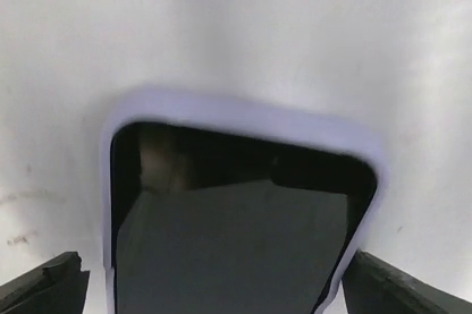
the lavender case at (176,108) side relative to gripper (left/right):
Left.
distance camera to the lavender case:
0.11 meters.
the phone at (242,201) depth value:
0.12 meters.
